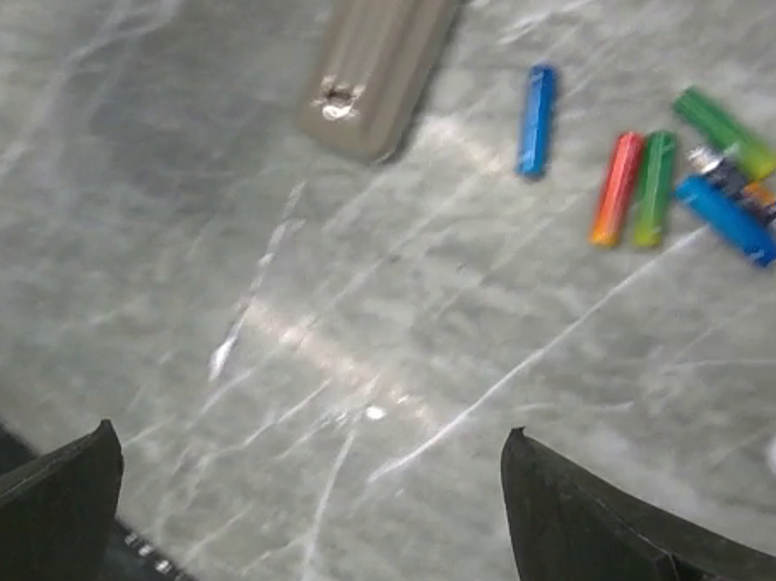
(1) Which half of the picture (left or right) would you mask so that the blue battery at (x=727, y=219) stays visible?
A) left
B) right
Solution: A
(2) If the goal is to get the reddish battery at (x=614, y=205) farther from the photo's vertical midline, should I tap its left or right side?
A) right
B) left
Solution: B
